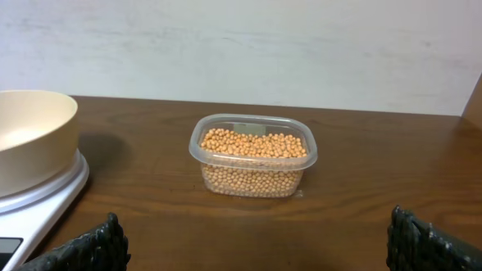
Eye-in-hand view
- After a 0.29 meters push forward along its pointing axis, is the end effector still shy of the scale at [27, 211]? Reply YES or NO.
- NO
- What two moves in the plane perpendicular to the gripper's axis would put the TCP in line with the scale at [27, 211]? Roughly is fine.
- Move 24 centimeters to the left and 11 centimeters down.
